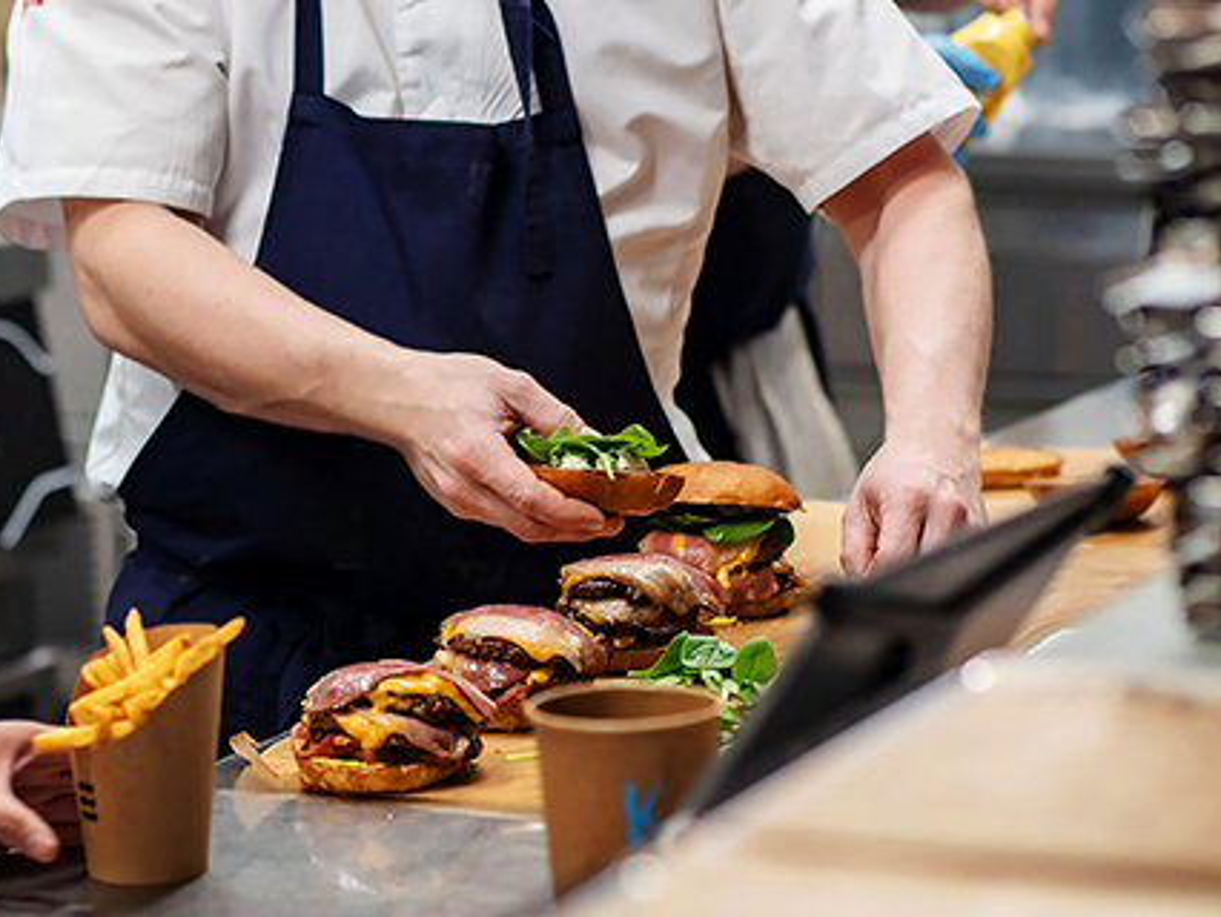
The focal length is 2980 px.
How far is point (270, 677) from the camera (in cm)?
181.9
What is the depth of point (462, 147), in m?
1.83
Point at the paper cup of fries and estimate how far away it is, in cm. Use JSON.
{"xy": [147, 752], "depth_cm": 137.4}
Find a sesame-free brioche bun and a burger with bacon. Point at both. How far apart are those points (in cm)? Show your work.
Sesame-free brioche bun: pixel (371, 778), depth ≈ 150.7 cm
Burger with bacon: pixel (388, 729), depth ≈ 150.9 cm
Difference across the image ≈ 2.6 cm
Depth difference = 150.9 - 150.7 = 0.2 cm
Distance = √(difference across the image² + depth difference²) = √(2.6² + 0.2²) = 2.6 cm
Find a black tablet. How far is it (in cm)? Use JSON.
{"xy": [907, 631], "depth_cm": 106.9}
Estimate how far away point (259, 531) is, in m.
1.86
